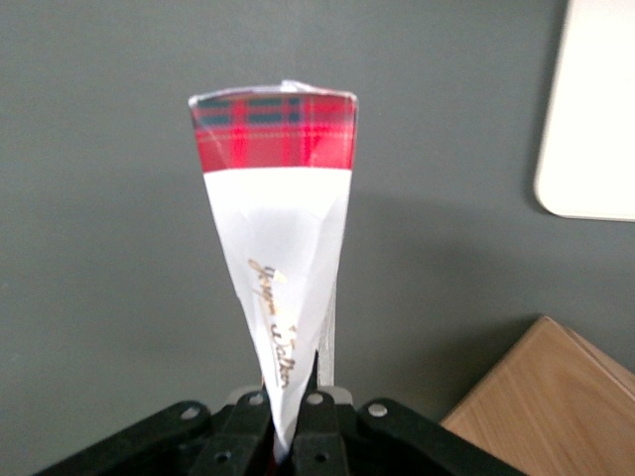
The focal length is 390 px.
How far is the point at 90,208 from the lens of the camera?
0.48 meters

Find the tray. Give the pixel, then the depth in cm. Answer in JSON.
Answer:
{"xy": [593, 108], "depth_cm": 37.8}

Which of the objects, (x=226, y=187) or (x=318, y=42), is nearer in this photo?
(x=226, y=187)

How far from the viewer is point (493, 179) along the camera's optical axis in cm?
41.3

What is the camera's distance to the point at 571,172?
1.297ft

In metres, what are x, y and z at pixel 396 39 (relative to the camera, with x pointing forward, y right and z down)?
(0.388, 0.077, -0.207)

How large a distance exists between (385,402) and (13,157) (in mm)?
559

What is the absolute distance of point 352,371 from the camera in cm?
49.3

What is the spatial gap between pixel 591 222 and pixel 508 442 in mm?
247

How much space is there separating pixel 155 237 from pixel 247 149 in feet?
1.38

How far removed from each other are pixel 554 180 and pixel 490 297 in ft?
0.48

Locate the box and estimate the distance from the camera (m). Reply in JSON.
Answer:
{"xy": [278, 238], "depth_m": 0.104}

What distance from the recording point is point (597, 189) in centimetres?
39.7

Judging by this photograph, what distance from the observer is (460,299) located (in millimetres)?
452

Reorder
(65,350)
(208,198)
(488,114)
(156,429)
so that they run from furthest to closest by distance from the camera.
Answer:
(65,350)
(208,198)
(488,114)
(156,429)

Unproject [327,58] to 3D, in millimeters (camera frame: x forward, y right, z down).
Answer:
(401, 8, -194)

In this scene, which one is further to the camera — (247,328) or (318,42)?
(247,328)

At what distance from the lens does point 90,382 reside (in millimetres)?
551

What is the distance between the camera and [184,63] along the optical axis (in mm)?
419
